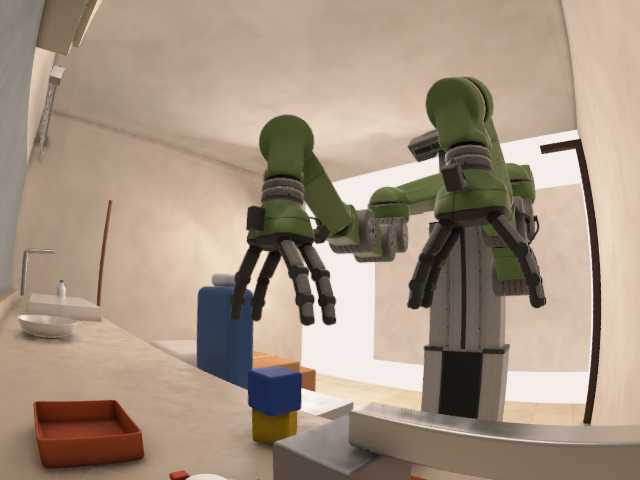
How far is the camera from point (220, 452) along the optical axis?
0.326 meters

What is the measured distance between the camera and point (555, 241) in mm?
3968

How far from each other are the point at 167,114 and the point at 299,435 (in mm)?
3040

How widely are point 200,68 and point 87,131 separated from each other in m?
1.466

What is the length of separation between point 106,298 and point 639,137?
3.621 metres

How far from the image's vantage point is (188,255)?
10.752 ft

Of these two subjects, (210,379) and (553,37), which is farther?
(553,37)

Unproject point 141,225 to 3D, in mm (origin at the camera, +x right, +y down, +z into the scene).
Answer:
(-1728, -140, 2909)

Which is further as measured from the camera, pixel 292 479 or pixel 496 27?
pixel 496 27

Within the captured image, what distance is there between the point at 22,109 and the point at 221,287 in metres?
1.195

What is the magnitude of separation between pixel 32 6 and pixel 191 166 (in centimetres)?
298.4

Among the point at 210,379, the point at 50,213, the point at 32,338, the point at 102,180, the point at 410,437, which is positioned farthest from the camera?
the point at 102,180

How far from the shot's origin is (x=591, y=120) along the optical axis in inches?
59.15

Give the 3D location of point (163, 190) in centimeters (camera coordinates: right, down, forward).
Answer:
(-159.3, -50.4, 311.3)

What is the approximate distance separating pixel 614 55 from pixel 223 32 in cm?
195.2

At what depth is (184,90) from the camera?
7.383 ft

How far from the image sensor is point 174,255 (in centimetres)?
315.6

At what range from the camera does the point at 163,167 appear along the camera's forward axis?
3.124m

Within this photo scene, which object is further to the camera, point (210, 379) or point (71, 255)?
point (71, 255)

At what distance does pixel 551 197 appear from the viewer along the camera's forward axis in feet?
13.345

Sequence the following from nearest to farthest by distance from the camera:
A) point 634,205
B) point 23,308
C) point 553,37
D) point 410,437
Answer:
1. point 410,437
2. point 634,205
3. point 23,308
4. point 553,37

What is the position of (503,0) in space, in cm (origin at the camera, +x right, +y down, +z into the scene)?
(97.5, -127.2, 125.8)

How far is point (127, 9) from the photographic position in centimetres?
134.7
